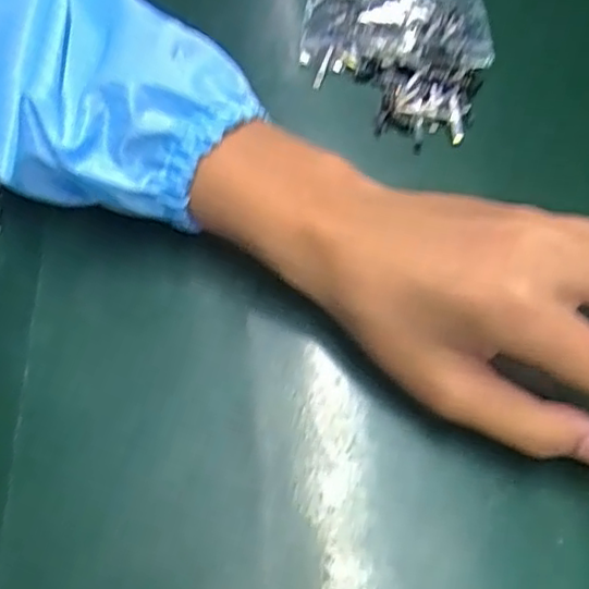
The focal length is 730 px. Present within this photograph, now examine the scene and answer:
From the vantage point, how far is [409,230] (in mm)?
259

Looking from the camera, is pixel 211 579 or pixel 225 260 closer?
pixel 211 579

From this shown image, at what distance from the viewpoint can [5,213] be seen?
317 mm

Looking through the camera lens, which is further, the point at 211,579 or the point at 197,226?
the point at 197,226

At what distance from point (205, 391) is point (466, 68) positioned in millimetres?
204

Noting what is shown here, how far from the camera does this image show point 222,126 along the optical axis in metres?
0.283

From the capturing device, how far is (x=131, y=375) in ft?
0.942

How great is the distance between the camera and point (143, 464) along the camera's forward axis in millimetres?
273

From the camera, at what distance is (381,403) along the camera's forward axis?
28.8 centimetres

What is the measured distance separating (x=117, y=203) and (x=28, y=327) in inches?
2.39

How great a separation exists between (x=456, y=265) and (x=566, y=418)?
0.064m

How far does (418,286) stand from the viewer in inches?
9.62

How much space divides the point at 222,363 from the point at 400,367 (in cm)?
7.2

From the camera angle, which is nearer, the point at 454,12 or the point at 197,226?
the point at 197,226

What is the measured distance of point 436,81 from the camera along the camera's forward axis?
35.3cm

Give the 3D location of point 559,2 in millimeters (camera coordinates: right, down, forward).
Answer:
(192, -212, 509)

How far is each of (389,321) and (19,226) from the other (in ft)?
0.551

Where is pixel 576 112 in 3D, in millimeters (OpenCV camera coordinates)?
(260, -168, 653)

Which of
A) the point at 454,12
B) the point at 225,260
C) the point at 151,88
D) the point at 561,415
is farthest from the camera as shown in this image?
the point at 454,12

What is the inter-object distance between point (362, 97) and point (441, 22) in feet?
0.187

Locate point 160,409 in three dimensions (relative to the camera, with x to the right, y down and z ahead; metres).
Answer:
(-0.051, 0.044, 0.281)

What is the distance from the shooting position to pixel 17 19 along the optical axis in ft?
0.963

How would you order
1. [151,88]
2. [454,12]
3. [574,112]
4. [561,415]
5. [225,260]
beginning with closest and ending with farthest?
[561,415] → [151,88] → [225,260] → [454,12] → [574,112]
